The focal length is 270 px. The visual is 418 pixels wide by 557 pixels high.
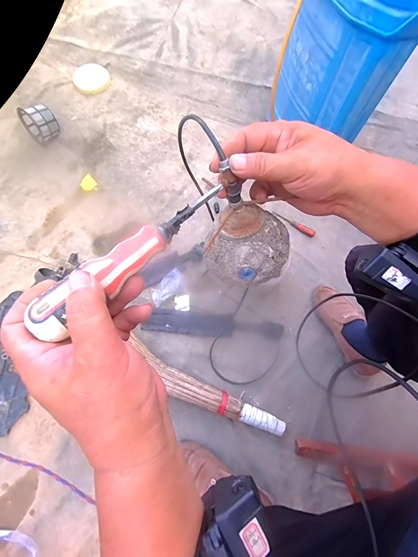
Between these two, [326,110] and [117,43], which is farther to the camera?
[117,43]

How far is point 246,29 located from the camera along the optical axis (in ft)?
3.746

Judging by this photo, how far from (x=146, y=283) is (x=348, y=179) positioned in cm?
61.9

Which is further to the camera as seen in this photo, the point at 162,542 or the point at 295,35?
the point at 295,35

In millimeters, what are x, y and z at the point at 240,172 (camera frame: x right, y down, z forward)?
(29, -97, 251)

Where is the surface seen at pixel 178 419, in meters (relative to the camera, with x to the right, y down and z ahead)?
(-0.075, 0.346, 0.670)

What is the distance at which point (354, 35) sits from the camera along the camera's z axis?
555 millimetres

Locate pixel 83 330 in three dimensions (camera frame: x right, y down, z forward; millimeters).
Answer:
(-73, 30, 160)

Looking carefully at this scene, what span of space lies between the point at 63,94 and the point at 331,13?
35.66 inches

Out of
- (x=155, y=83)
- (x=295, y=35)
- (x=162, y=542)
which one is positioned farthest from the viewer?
(x=155, y=83)

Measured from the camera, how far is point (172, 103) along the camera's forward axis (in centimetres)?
100.4

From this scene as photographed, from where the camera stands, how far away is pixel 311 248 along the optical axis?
81.4cm

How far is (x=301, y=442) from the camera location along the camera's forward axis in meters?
0.638

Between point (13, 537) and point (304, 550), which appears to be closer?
point (304, 550)

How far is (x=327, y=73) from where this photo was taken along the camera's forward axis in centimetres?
64.3

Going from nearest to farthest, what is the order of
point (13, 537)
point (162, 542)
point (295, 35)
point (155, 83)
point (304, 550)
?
point (162, 542)
point (304, 550)
point (13, 537)
point (295, 35)
point (155, 83)

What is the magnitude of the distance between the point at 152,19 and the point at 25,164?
83.9 centimetres

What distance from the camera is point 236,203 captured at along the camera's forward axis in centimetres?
28.2

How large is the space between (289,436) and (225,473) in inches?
7.04

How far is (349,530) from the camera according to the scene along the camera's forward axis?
301mm

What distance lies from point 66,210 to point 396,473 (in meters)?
1.091

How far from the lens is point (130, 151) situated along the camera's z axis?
0.928 m

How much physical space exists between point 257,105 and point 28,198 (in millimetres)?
850
